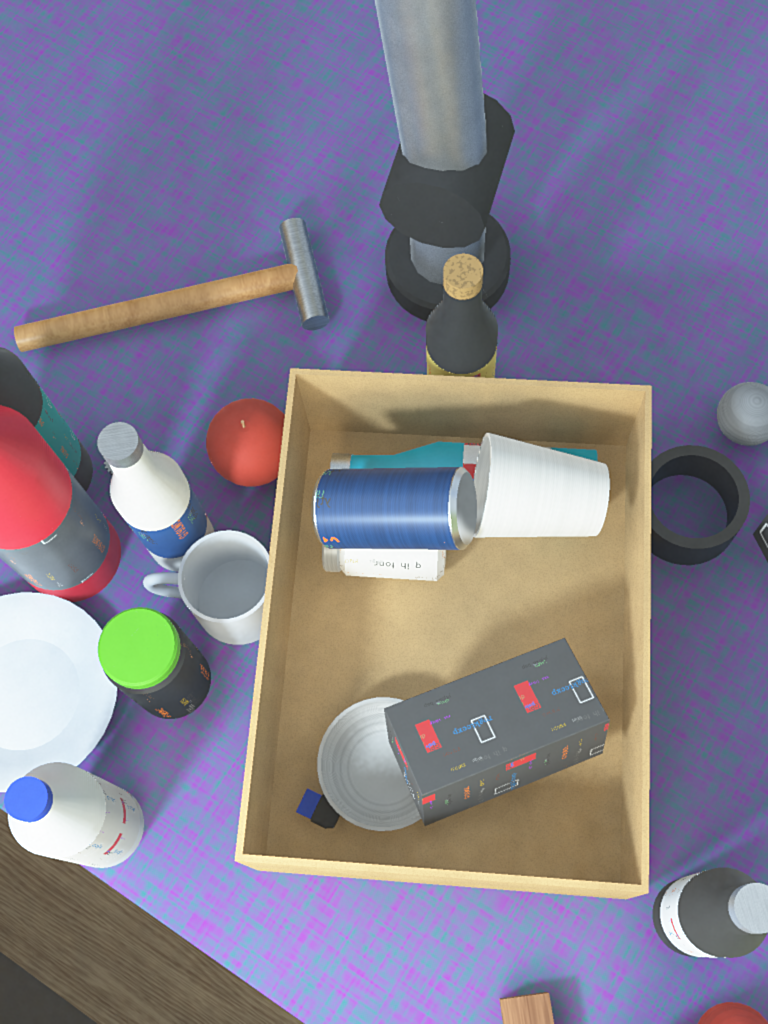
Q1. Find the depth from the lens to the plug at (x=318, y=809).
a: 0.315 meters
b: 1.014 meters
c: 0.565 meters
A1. b: 1.014 meters

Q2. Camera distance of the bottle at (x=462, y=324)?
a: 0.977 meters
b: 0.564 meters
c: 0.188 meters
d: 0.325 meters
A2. a: 0.977 meters

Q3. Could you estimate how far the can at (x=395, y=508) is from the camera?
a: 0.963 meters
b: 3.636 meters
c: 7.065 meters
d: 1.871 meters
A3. a: 0.963 meters

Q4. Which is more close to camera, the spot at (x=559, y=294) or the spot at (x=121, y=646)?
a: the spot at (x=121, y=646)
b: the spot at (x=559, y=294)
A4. a: the spot at (x=121, y=646)

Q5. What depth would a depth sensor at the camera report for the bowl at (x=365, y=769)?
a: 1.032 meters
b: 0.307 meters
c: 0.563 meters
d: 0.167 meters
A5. a: 1.032 meters

